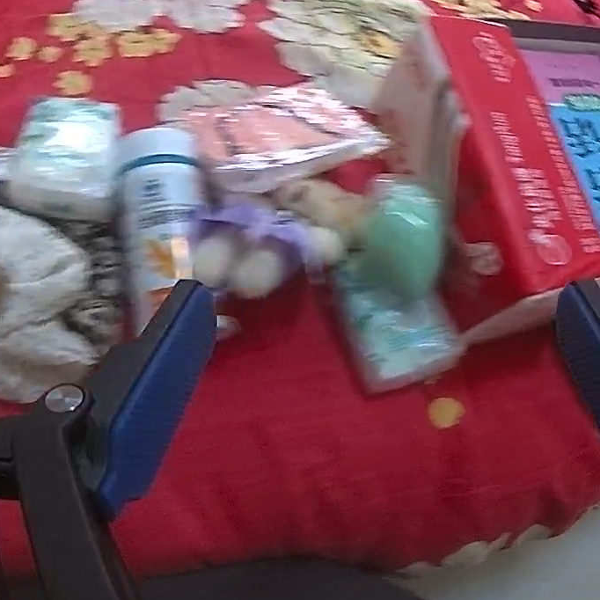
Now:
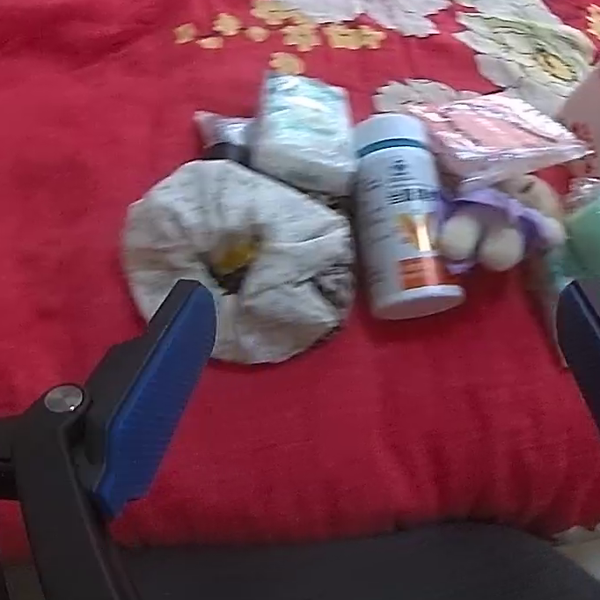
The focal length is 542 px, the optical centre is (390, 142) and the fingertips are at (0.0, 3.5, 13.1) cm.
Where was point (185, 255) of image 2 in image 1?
out of view
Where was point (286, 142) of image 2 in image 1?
[36, 173]
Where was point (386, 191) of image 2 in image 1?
[137, 215]
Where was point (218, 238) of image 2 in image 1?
out of view
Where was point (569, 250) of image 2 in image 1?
[364, 262]
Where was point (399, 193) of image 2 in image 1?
[150, 217]
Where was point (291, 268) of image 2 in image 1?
[28, 309]
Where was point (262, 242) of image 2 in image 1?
[5, 282]
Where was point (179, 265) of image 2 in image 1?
out of view
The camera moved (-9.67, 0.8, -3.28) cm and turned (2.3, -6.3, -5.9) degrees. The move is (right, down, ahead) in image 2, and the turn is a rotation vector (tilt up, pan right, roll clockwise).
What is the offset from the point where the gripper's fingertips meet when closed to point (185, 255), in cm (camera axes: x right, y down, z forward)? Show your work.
Same point in image 1: out of view, so can't triangulate
Depth by eye ≈ 23.3 cm
Right of the camera ≈ -9.4 cm
Down from the camera ≈ 5.2 cm
Offset = (right, down, depth) - fingertips = (-9.4, 5.2, 23.3) - (0.0, 3.5, 13.1) = (-9.4, 1.7, 10.2) cm
Would closing now pinch that exact spot? no
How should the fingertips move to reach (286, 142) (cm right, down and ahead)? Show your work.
Same point in image 1: (36, 173)
Lens distortion: too large to triangulate
Depth by eye ≈ 27.4 cm
Right of the camera = (x - centre x) * depth / focal length = (286 - 390) * 27.4 / 542 = -5.3 cm
Down from the camera = (y - centre y) * depth / focal length = (142 - 142) * 27.4 / 542 = 0.0 cm
Offset = (right, down, depth) - fingertips = (-5.3, 0.0, 27.4) - (0.0, 3.5, 13.1) = (-5.3, -3.5, 14.3) cm
Would closing now pinch that exact spot? no
